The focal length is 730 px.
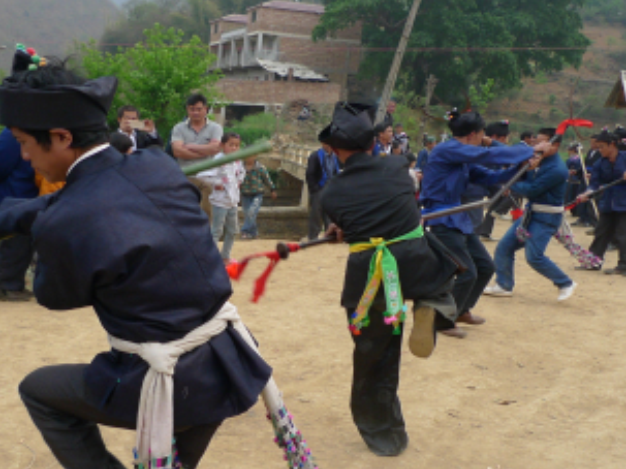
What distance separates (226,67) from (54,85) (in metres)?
47.7

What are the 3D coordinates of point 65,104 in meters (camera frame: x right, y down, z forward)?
(-0.75, -0.39, 2.17)

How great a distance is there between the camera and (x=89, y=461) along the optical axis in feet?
7.72

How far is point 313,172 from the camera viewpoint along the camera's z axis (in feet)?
33.2

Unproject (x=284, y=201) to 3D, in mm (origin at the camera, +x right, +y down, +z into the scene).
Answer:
(-1059, -1155, 26086)

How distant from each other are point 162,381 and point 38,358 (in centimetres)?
366

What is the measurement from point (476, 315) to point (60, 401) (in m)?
5.66

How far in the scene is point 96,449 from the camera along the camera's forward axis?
2.38 m

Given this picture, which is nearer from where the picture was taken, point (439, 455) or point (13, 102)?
point (13, 102)

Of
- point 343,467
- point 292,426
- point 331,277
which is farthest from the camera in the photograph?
point 331,277

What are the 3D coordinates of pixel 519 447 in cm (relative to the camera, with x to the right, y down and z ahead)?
(122, 127, 441)

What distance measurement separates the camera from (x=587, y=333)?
23.2 ft

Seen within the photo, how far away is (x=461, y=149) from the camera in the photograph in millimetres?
5933

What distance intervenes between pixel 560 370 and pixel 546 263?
2.35 metres

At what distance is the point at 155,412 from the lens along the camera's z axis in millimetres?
2181

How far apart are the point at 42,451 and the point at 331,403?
1.95 metres

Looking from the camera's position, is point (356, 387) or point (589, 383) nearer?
point (356, 387)

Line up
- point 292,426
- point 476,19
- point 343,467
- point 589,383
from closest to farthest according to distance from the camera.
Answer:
1. point 292,426
2. point 343,467
3. point 589,383
4. point 476,19

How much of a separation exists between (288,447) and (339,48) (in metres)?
44.3

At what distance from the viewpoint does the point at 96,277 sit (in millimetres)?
2090

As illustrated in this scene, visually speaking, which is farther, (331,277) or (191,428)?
(331,277)

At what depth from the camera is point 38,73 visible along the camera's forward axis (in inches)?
86.5

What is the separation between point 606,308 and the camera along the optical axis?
26.8 feet
